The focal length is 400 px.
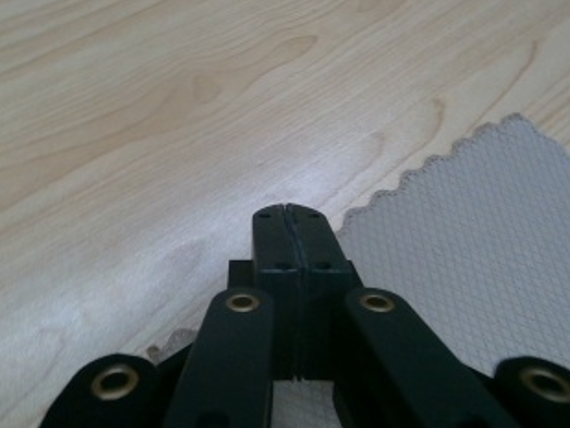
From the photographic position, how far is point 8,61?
158mm

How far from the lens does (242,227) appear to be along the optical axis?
0.457ft

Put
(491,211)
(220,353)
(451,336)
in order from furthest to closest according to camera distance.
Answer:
1. (491,211)
2. (451,336)
3. (220,353)

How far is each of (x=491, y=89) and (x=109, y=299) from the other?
0.578ft

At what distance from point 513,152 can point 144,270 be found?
149 millimetres

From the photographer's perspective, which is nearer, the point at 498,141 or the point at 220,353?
the point at 220,353

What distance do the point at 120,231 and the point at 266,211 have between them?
5.6 centimetres

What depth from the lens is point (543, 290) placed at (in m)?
0.143

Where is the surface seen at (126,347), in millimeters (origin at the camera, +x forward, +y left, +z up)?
(117, 48, -41)

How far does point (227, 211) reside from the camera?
5.56 inches

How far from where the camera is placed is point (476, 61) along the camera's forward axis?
189mm

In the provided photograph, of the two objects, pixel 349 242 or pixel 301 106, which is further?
pixel 301 106

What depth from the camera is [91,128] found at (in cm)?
14.9

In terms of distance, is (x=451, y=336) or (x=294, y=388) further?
(x=451, y=336)

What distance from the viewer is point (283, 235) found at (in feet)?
0.309

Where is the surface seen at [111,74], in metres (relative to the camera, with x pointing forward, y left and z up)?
(0.162, 0.073, 0.059)

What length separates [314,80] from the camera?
0.173 metres

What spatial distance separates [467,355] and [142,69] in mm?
161

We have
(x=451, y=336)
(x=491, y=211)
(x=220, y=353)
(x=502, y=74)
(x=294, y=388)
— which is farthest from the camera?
(x=502, y=74)

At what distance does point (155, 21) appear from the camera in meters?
0.178

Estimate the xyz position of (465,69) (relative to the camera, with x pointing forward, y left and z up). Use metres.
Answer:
(0.186, -0.079, 0.064)

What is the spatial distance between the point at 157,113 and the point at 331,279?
109 mm

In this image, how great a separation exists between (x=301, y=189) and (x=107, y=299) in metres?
0.077
